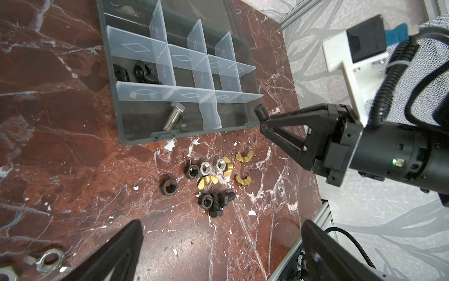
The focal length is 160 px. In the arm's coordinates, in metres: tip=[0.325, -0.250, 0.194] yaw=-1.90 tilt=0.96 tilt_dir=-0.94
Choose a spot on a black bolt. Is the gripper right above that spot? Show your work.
Black bolt: at (222, 201)
Going straight down, the gripper lands at: (142, 205)
Gap right in the image ~ 0.137 m
Gap up in the image ~ -0.001 m
Image right, in the arm's axes = (cos(yaw), sin(yaw)) = (cos(-1.90), sin(-1.90)) = (-0.323, -0.946)
Image up, in the arm's axes = (-sin(yaw), cos(yaw)) = (0.946, -0.323)
Move = gap right * image right + gap up * image up = 0.137 * (-0.323, -0.946) + (-0.001) * (0.946, -0.323) = (-0.045, -0.129) m
New position = tip + move = (0.325, -0.250) + (-0.045, -0.129) = (0.280, -0.379) m
Distance to move = sqrt((-0.045)**2 + (-0.129)**2) = 0.137 m
Lined up (within 0.02 m)? 0.137 >= 0.02, so no
